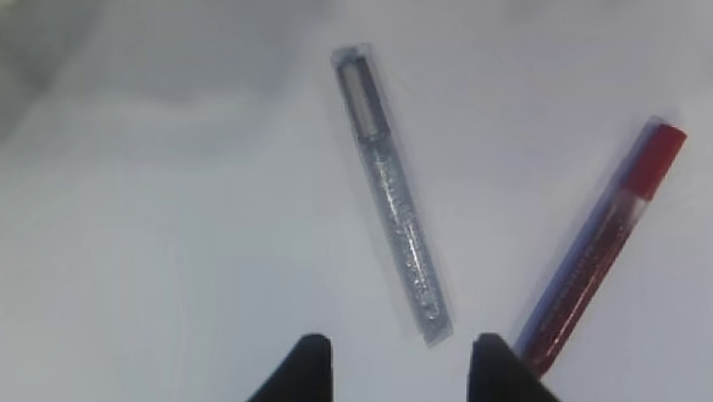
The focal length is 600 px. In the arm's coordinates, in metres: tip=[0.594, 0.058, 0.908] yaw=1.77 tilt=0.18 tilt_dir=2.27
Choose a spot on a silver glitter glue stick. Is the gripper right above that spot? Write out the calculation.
Silver glitter glue stick: at (375, 143)
Where the gripper would land: (347, 202)
Offset right in the image ~ 0.012 m
Offset up in the image ~ 0.025 m
Image right, in the arm's axes = (cos(yaw), sin(yaw)) = (cos(1.77), sin(1.77)) = (-0.198, 0.980)
Image up, in the arm's axes = (-sin(yaw), cos(yaw)) = (-0.980, -0.198)
Move = offset right * image right + offset up * image up = 0.012 * (-0.198, 0.980) + 0.025 * (-0.980, -0.198) = (-0.027, 0.007) m
Goal = tip + move = (0.594, 0.058) + (-0.027, 0.007) = (0.567, 0.065) m
Distance to move = sqrt((-0.027)**2 + 0.007**2) = 0.028 m
Lined up (within 0.02 m)? 0.028 >= 0.02, so no
